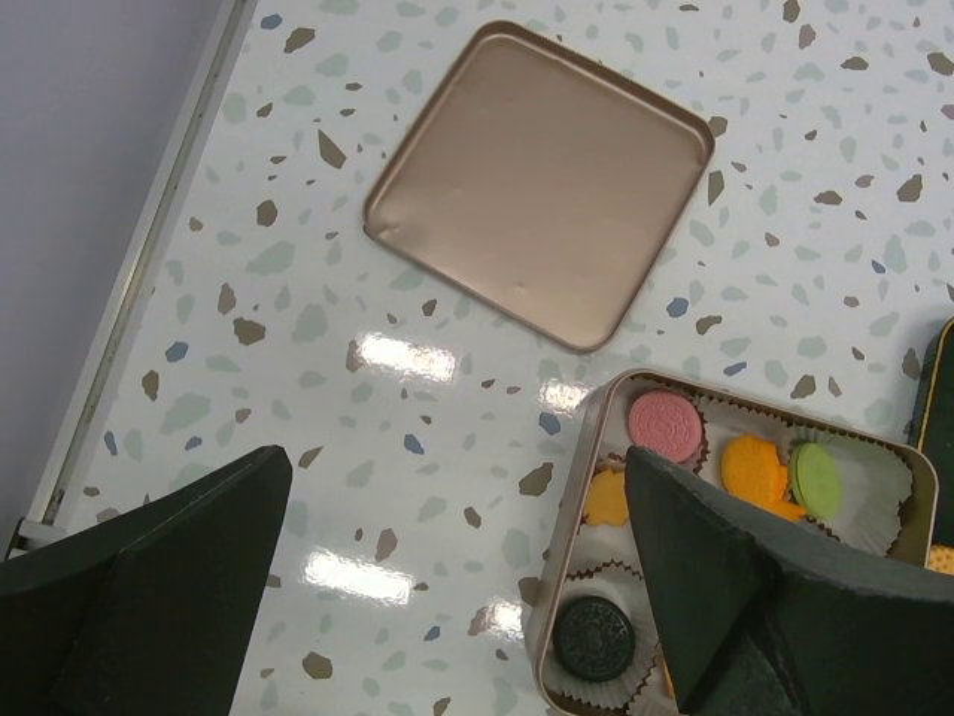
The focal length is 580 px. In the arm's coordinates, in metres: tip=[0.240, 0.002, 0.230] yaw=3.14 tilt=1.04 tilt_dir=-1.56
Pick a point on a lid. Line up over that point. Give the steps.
Lid: at (538, 185)
Spot straight below the gripper: (472, 471)
Gap right in the image ≈ 0.045 m
Gap up in the image ≈ 0.190 m
Image right, in the arm's axes = (cos(yaw), sin(yaw)) = (cos(3.14), sin(3.14)) = (-1.000, 0.002)
Image up, in the arm's axes = (-sin(yaw), cos(yaw)) = (-0.002, -1.000)
Move = gap right × image right + gap up × image up = 0.045 × (-1.000, 0.002) + 0.190 × (-0.002, -1.000) = (-0.045, -0.190) m
New position = tip + move = (0.240, 0.002) + (-0.045, -0.190) = (0.195, -0.188) m
Length of the move = √((-0.045)² + (-0.190)²) = 0.195 m
Already lined up (within 0.02 m)? 0.195 ≥ 0.02, so no
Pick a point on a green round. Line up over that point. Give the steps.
Green round: at (594, 637)
Spot straight below the gripper: (472, 471)
Gap right in the image ≈ 0.070 m
Gap up in the image ≈ -0.094 m
Image right, in the arm's axes = (cos(yaw), sin(yaw)) = (cos(3.14), sin(3.14)) = (-1.000, 0.002)
Image up, in the arm's axes = (-sin(yaw), cos(yaw)) = (-0.002, -1.000)
Move = gap right × image right + gap up × image up = 0.070 × (-1.000, 0.002) + (-0.094) × (-0.002, -1.000) = (-0.070, 0.094) m
New position = tip + move = (0.240, 0.002) + (-0.070, 0.094) = (0.170, 0.096) m
Length of the move = √((-0.070)² + 0.094²) = 0.117 m
Already lined up (within 0.02 m)? 0.117 ≥ 0.02, so no
